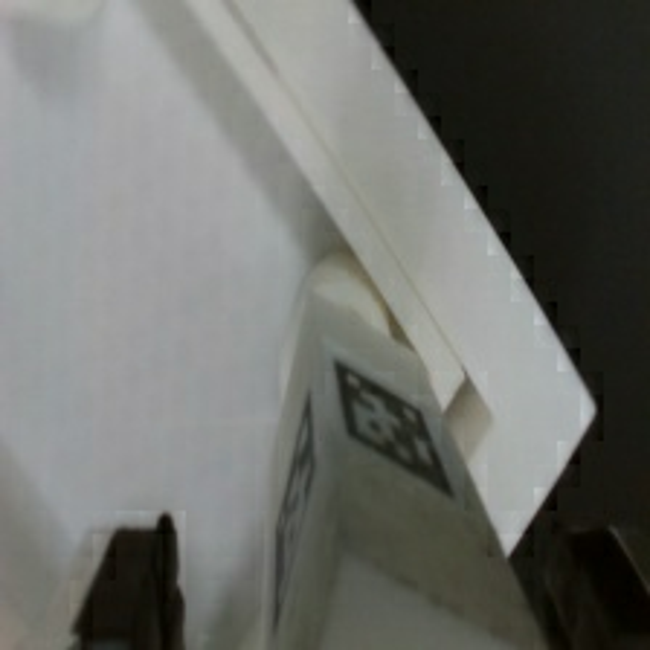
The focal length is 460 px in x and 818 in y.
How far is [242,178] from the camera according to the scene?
149 mm

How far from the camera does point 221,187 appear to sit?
0.149 meters

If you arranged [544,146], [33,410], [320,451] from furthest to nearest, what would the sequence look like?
[33,410] > [544,146] > [320,451]

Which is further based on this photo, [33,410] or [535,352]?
[33,410]

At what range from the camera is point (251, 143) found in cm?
14.7

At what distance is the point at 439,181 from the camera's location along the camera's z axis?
12.0 centimetres

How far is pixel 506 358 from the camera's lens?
12.5 centimetres

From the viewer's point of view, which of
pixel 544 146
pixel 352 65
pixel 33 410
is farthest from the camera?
pixel 33 410

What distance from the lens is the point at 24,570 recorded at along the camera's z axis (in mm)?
172

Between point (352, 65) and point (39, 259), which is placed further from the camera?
point (39, 259)

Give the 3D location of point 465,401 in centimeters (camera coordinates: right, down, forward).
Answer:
(3.9, 1.3, 13.0)

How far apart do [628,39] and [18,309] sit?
0.204 metres

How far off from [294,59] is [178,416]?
83mm

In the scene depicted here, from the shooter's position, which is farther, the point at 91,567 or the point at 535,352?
the point at 535,352

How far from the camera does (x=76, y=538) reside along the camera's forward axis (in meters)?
0.169

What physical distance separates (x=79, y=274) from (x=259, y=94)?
0.080 meters

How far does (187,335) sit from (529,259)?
0.114 metres

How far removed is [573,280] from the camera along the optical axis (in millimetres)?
148

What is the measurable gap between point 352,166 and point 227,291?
55 millimetres

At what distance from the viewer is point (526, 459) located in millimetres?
129

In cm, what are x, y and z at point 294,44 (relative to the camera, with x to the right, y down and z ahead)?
(-0.9, -4.0, 11.8)

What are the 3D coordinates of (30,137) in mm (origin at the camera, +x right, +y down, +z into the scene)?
(-99, -34, 152)

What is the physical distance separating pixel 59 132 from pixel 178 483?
0.077 m
